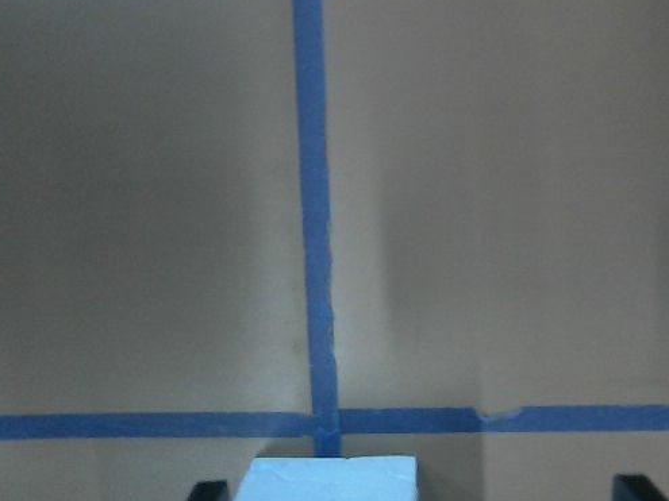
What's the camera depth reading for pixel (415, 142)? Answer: 8.2 inches
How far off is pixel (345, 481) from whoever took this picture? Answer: 8.3 inches
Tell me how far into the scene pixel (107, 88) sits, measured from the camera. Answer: 8.7 inches
